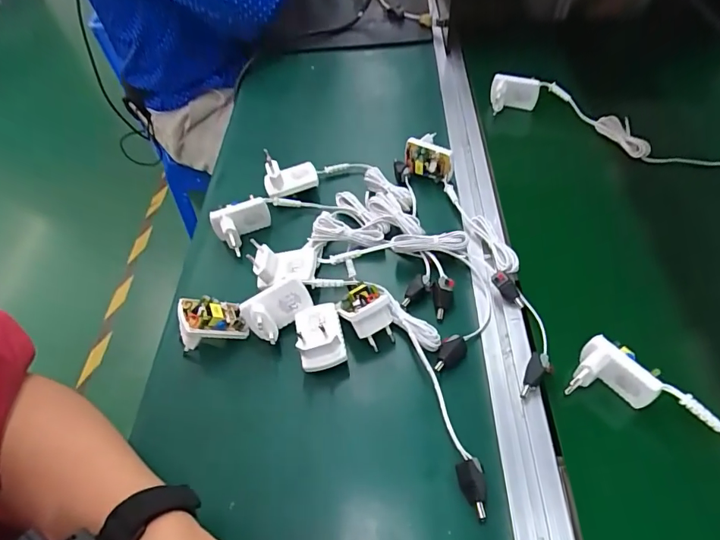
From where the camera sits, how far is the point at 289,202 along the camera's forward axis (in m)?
0.52

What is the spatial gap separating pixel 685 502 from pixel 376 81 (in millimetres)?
632

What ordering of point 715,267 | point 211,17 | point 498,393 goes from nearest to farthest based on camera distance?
point 498,393
point 715,267
point 211,17

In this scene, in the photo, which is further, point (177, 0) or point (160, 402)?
point (177, 0)

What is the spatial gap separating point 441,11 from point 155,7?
0.51 m

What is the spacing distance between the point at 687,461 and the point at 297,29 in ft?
2.60

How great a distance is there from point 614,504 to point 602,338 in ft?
0.60

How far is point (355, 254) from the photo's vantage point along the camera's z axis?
0.44 metres

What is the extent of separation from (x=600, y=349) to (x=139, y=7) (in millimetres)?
949

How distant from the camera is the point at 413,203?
49.5 centimetres

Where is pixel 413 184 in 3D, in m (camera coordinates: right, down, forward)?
(0.063, -0.098, 0.542)

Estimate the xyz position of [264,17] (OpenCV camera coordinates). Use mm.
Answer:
(-147, -388, 741)

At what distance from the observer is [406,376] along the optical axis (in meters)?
0.40

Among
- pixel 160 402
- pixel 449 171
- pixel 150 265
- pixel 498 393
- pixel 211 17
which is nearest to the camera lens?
pixel 498 393

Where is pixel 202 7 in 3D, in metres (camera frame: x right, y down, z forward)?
(-0.254, -0.420, 0.779)

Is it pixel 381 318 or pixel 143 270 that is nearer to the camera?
pixel 381 318

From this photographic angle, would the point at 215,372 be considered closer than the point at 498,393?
No

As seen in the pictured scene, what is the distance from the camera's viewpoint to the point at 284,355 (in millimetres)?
411

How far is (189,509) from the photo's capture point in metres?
0.26

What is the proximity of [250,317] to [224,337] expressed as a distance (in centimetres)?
3.8

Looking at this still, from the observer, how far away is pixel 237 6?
0.71m

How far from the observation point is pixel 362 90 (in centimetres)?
68.6

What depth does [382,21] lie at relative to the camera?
2.761 ft
